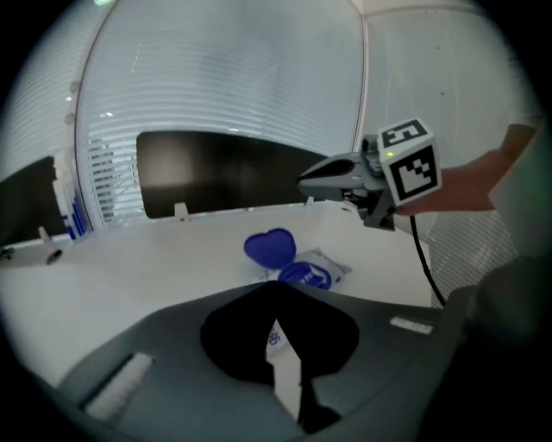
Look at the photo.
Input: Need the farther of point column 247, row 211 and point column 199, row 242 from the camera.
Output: Point column 247, row 211 is the farther one.
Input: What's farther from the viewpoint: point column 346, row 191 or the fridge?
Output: I don't see any fridge in this image.
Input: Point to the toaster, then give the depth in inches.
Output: I can't spot any toaster.
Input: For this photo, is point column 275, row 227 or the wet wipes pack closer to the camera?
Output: the wet wipes pack
